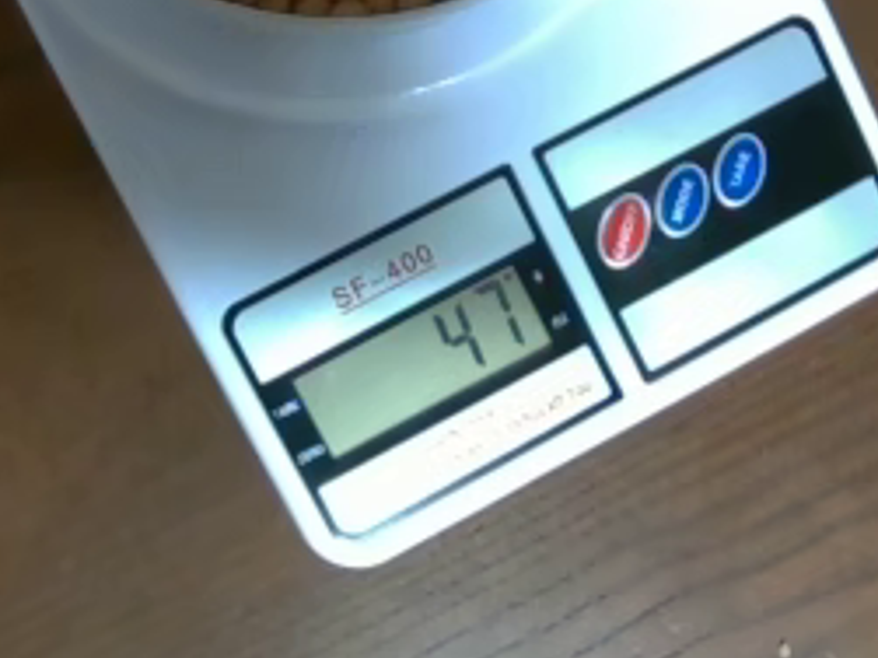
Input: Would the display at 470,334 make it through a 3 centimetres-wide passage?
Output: yes
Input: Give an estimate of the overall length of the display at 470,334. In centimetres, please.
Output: ~5.1 centimetres
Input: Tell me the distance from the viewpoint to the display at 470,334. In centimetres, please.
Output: ~23.8 centimetres
